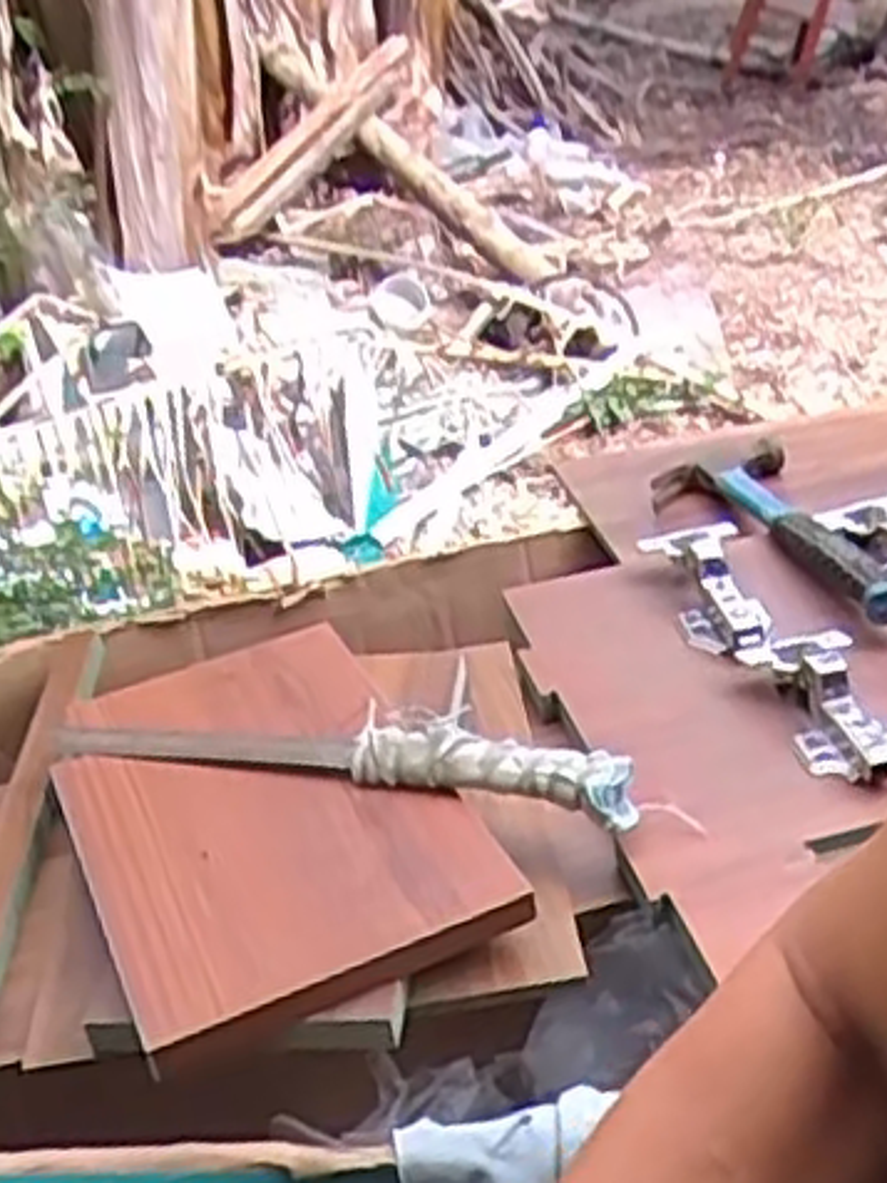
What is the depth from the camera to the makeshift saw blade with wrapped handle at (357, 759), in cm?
69.0
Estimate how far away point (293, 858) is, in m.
0.666
